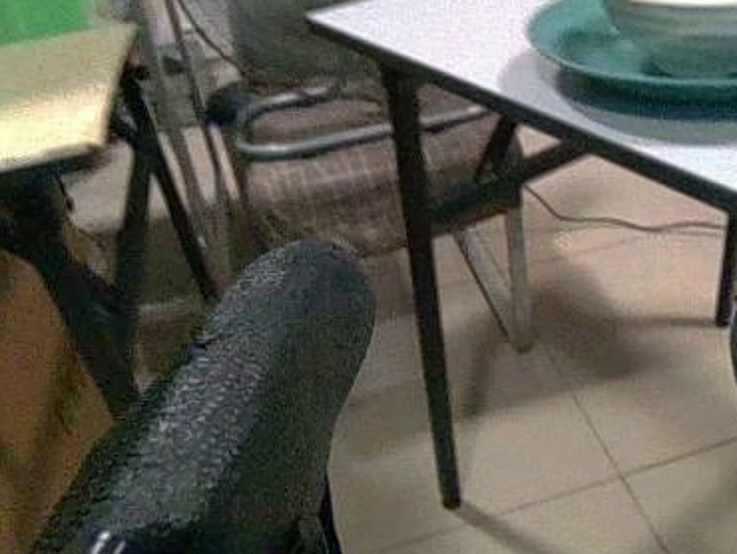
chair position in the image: (361, 144)
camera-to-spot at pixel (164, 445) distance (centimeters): 7
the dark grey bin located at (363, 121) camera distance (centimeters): Not found.
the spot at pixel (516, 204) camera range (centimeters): 115
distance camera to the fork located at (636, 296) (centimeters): Not in view.
